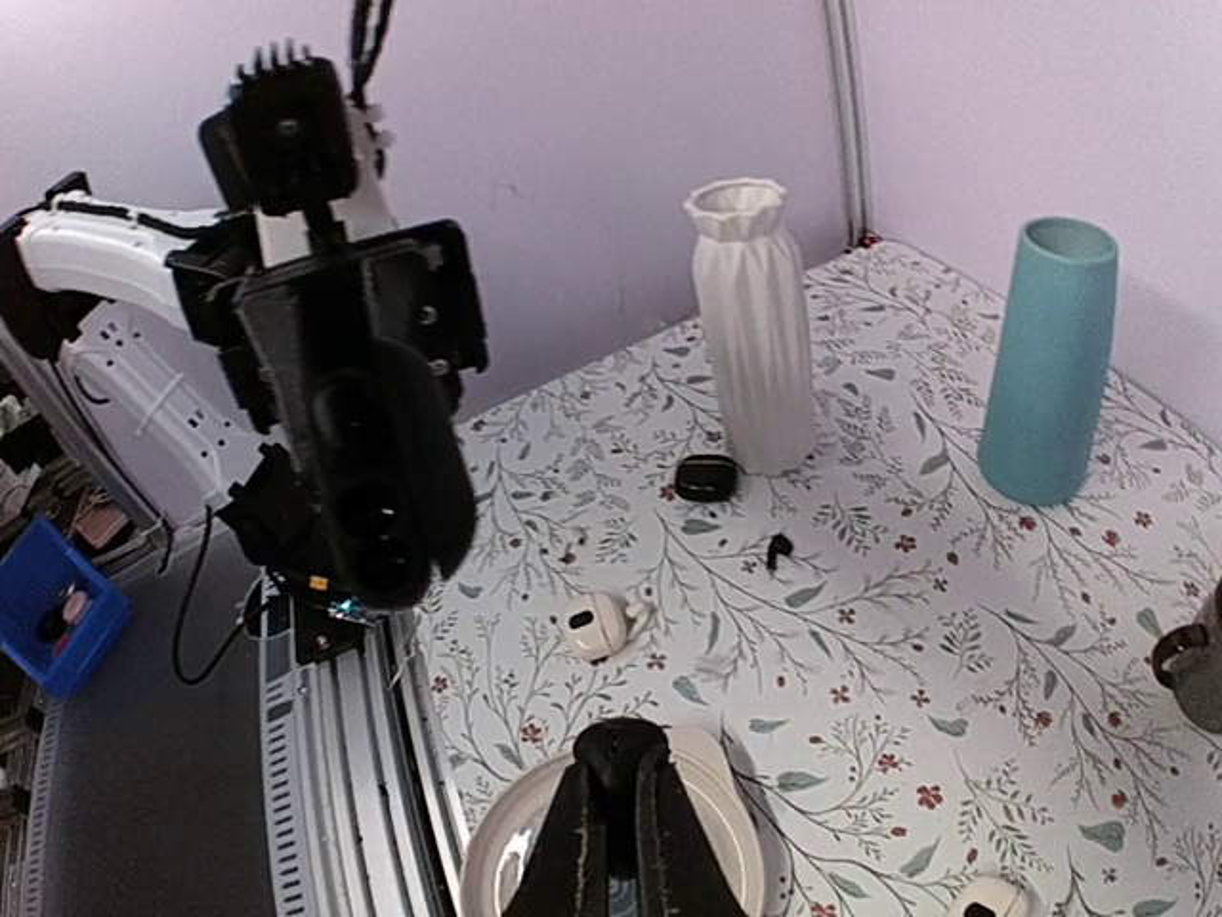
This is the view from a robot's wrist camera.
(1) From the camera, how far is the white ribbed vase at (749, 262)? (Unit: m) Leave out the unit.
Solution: 0.418
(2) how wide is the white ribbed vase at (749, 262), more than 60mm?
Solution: Yes
